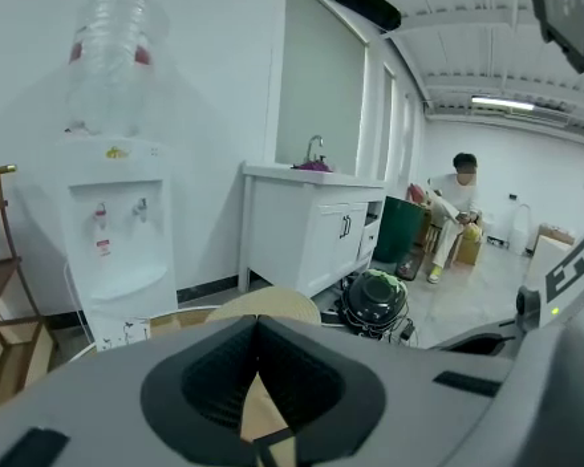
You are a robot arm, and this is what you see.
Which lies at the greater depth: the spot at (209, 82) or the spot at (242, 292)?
the spot at (242, 292)
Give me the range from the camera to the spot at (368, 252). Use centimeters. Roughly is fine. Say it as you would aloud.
one hundred fifty-three centimetres
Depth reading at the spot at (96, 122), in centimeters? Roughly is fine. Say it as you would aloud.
thirty-two centimetres
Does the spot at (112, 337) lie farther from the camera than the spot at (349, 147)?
no
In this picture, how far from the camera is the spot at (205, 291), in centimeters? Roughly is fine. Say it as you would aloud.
one hundred twelve centimetres
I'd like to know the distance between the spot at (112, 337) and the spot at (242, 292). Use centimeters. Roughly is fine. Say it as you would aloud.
one hundred nine centimetres
